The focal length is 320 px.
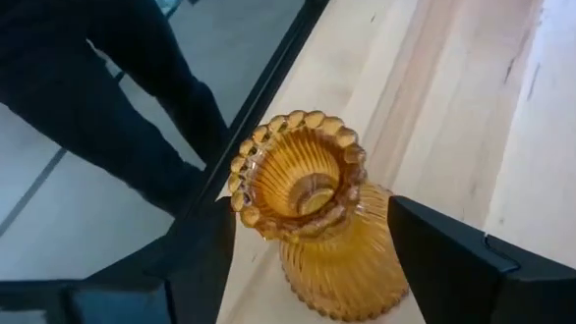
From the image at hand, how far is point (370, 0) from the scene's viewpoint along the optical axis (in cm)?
23.4

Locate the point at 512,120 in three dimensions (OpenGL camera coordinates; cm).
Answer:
(11.4, 2.1, -15.9)

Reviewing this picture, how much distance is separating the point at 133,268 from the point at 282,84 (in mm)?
181

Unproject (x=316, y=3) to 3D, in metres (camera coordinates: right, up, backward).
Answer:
(0.022, 0.126, -0.251)

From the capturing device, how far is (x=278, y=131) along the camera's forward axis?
112 mm

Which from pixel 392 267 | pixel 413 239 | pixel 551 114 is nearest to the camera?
pixel 413 239

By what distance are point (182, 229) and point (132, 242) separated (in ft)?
4.31

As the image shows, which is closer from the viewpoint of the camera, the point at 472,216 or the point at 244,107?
the point at 472,216

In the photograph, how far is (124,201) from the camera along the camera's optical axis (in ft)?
4.41

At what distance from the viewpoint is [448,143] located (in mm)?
164

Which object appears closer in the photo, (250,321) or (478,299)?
(478,299)

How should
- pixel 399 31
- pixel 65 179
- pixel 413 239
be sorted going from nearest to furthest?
pixel 413 239 < pixel 399 31 < pixel 65 179

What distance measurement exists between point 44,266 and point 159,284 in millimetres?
1642

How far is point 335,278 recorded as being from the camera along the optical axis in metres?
0.14

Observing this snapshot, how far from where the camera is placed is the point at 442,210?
0.15 m

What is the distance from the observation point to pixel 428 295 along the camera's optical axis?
3.30 inches

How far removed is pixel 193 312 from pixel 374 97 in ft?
0.53

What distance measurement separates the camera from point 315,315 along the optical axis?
148mm

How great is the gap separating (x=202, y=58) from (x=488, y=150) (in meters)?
1.69

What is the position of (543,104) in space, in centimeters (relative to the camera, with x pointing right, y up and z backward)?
(12.8, 2.9, -15.7)

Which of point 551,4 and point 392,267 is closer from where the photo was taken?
point 392,267

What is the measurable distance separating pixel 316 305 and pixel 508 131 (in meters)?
0.13

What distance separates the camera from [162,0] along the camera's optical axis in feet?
6.40
